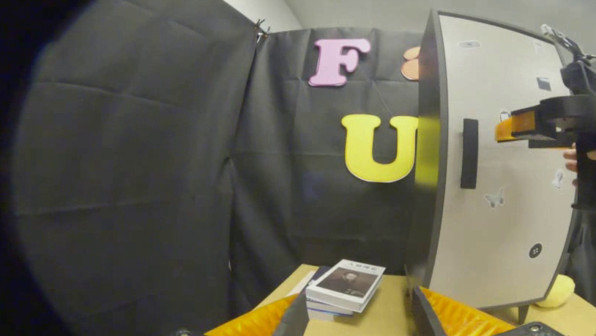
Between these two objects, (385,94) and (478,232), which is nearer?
(478,232)

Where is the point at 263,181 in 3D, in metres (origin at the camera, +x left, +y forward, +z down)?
(0.157, 1.035, 0.066)

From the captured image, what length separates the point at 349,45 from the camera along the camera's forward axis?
1045 millimetres

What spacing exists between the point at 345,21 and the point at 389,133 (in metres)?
2.480

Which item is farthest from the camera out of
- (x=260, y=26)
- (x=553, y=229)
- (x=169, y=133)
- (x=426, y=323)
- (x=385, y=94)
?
(x=260, y=26)

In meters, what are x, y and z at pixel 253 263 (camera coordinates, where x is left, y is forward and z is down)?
(0.235, 1.030, 0.503)

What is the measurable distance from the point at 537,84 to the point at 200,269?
130.5 centimetres

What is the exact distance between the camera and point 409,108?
35.41 inches

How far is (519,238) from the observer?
0.305 m

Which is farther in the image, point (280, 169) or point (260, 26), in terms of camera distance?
point (260, 26)

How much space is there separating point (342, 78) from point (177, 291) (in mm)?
1264

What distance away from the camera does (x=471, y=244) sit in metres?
0.352

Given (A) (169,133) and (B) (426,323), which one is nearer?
(B) (426,323)

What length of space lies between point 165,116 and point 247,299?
104.5 centimetres

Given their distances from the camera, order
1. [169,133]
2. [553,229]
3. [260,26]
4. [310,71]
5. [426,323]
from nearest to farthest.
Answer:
[426,323], [553,229], [169,133], [310,71], [260,26]

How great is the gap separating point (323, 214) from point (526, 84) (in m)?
0.897

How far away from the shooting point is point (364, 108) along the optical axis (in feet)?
3.181

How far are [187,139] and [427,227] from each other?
0.887 metres

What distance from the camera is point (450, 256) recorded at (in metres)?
0.367

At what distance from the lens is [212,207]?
37.51 inches

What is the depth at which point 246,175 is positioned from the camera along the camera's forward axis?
105.9 cm

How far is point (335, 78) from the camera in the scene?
1041mm

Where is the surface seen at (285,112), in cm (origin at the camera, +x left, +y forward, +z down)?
(6.6, 108.2, -29.4)
